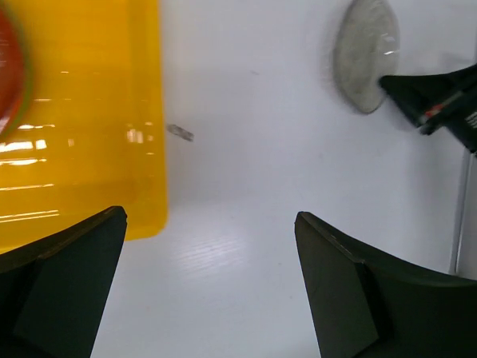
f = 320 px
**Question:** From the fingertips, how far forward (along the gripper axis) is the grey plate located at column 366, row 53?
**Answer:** Roughly 33.2 centimeters ahead of the tips.

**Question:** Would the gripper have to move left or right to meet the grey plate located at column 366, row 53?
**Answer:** That's right.

